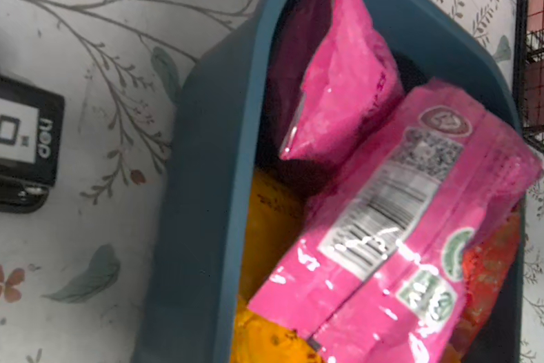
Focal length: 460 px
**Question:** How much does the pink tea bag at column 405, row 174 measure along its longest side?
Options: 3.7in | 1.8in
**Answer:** 3.7in

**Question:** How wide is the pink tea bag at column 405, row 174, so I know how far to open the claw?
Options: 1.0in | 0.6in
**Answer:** 1.0in

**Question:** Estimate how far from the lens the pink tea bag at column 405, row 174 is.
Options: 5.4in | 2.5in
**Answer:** 5.4in

